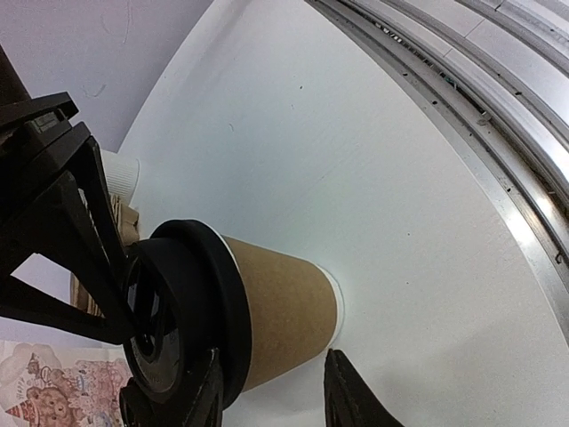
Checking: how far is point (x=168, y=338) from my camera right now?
From the viewpoint of this photo, point (x=168, y=338) is 106 millimeters away.
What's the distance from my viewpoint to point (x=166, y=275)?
Point (x=166, y=275) has a depth from the camera of 100 millimeters.
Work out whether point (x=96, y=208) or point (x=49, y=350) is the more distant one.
Of point (x=96, y=208) and point (x=49, y=350), the camera is farther from point (x=49, y=350).
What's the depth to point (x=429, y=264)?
The scene depth at point (x=429, y=264) is 140 millimeters.
